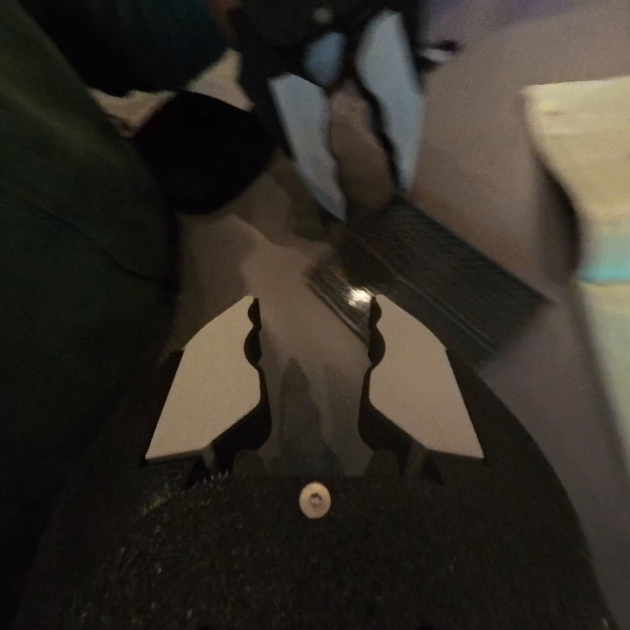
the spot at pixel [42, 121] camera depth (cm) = 16.0
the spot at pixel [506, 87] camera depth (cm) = 24.2
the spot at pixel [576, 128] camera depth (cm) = 20.9
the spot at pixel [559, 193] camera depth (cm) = 19.6
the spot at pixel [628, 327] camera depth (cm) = 15.3
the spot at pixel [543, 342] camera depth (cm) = 16.4
